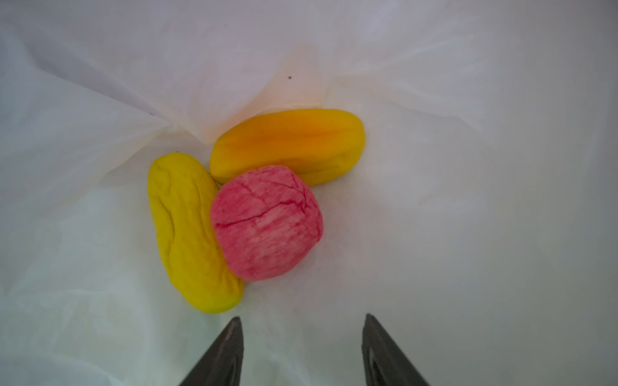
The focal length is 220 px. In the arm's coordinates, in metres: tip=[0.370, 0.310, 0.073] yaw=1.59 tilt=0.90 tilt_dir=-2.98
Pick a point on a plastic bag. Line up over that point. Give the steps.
Plastic bag: pixel (468, 167)
Going straight down, the gripper lands at: (315, 320)
Error right in the image ≈ 0.125 m
Error up in the image ≈ 0.103 m
Image right, in the arm's axes = (cos(yaw), sin(yaw)) = (cos(1.59), sin(1.59)) = (-0.019, 1.000)
Image up, in the arm's axes = (-sin(yaw), cos(yaw)) = (-1.000, -0.019)
Move = error right × image right + error up × image up = 0.125 × (-0.019, 1.000) + 0.103 × (-1.000, -0.019) = (-0.105, 0.123) m
Target = tip + move = (0.370, 0.310) + (-0.105, 0.123) = (0.265, 0.433) m
Length of the move = √((-0.105)² + 0.123²) = 0.162 m
Lined up before the move (within 0.02 m)? 0.162 ≥ 0.02, so no
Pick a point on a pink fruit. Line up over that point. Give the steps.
Pink fruit: pixel (267, 221)
Going straight down, the gripper lands at: (315, 320)
Error right in the image ≈ -0.022 m
Error up in the image ≈ 0.051 m
Image right, in the arm's axes = (cos(yaw), sin(yaw)) = (cos(1.59), sin(1.59)) = (-0.019, 1.000)
Image up, in the arm's axes = (-sin(yaw), cos(yaw)) = (-1.000, -0.019)
Move = error right × image right + error up × image up = -0.022 × (-0.019, 1.000) + 0.051 × (-1.000, -0.019) = (-0.051, -0.023) m
Target = tip + move = (0.370, 0.310) + (-0.051, -0.023) = (0.319, 0.287) m
Length of the move = √((-0.051)² + (-0.023)²) = 0.056 m
Lined up before the move (within 0.02 m)? 0.056 ≥ 0.02, so no
